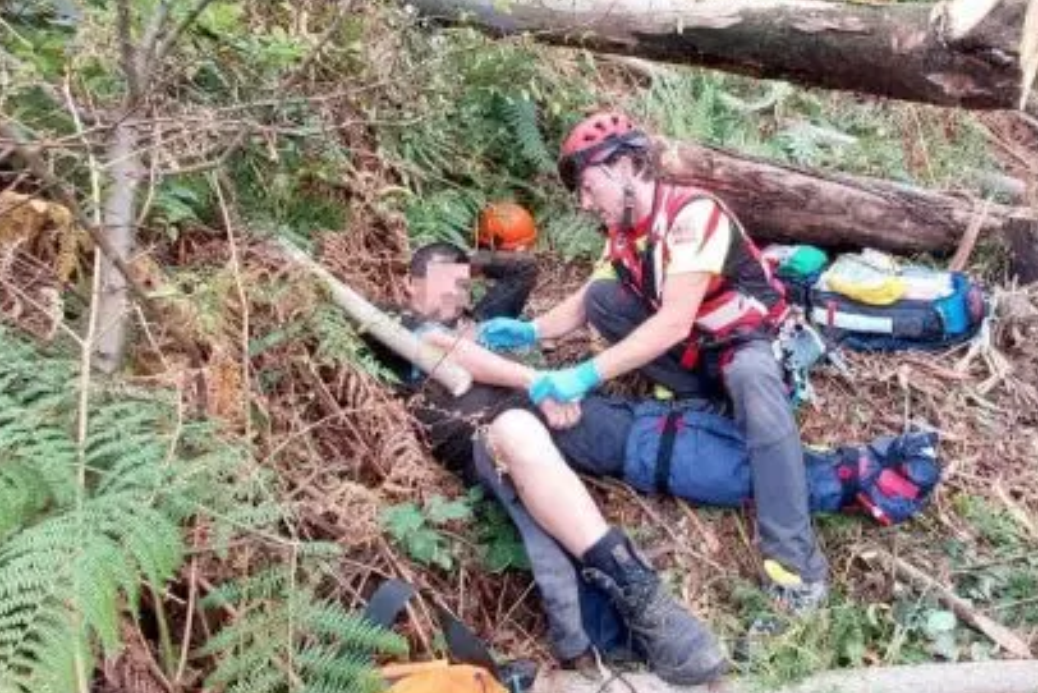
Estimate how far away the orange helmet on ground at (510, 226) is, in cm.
475.8
